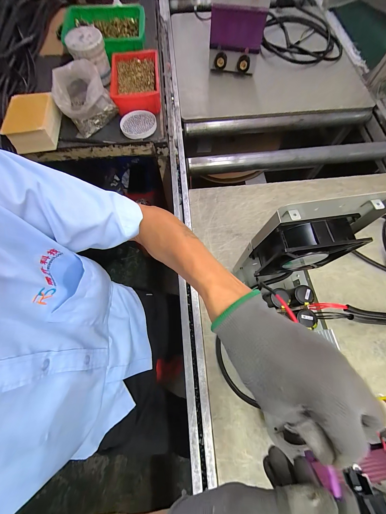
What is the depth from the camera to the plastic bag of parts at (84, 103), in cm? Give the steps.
Edges: (65, 65), (98, 130)
Real span across the line of sight ≈ 19.9 cm
Span in the image = √((98 - 65)² + (130 - 65)²) = 73 px
Focal length ≈ 200 px
Depth = focal length · real span / span in the image = 200 · 19.9 / 73 = 54.5 cm
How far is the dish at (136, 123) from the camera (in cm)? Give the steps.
Edges: (119, 125), (157, 125)
Real span across the line of sight ≈ 10.5 cm
Span in the image = 157 - 119 = 38 px
Depth = focal length · real span / span in the image = 200 · 10.5 / 38 = 55.3 cm
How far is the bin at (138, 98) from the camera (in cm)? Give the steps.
Edges: (123, 52), (123, 115)
Real span across the line of sight ≈ 18.3 cm
Span in the image = 115 - 52 = 63 px
Depth = focal length · real span / span in the image = 200 · 18.3 / 63 = 58.1 cm
